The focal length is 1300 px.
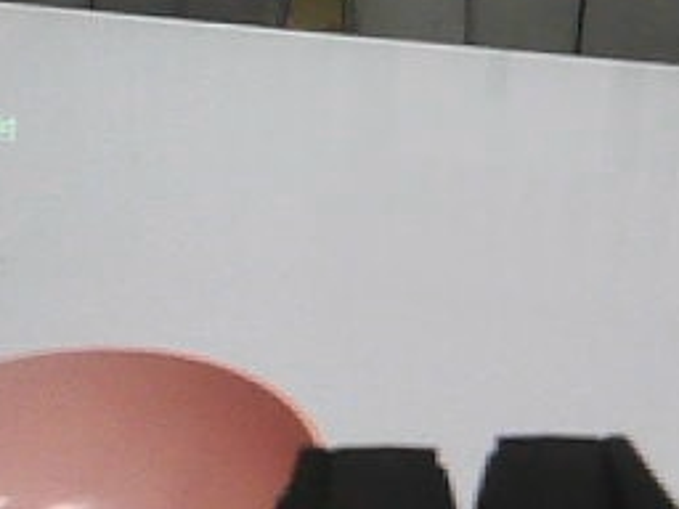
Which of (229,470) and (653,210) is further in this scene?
(653,210)

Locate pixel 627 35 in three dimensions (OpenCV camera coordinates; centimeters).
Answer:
(29.8, -22.7, 132.9)

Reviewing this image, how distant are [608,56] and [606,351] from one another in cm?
85.2

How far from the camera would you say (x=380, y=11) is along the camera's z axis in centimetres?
127.6

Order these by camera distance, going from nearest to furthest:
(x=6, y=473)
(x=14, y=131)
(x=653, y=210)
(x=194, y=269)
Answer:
(x=6, y=473) < (x=194, y=269) < (x=653, y=210) < (x=14, y=131)

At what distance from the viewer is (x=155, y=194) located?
67.2 cm

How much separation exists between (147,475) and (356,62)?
510 millimetres

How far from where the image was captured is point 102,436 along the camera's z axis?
42.0 cm

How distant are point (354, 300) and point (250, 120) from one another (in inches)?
8.93

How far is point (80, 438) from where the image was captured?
41.9cm

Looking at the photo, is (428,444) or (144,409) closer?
(144,409)

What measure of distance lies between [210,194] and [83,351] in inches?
10.37

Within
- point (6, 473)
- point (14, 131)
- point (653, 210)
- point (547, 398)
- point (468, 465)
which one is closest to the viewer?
point (6, 473)

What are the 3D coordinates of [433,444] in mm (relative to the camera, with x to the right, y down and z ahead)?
(35, 69, 480)

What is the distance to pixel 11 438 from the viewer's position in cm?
41.0

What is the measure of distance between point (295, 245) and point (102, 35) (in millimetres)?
350

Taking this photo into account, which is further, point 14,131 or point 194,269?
point 14,131

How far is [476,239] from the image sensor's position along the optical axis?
638mm

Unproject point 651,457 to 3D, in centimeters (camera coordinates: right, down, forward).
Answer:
(11.4, 7.4, 47.6)

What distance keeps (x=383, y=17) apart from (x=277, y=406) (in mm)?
923

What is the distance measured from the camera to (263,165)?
0.714 metres

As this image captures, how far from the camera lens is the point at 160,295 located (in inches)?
22.67

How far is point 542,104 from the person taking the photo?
823 millimetres
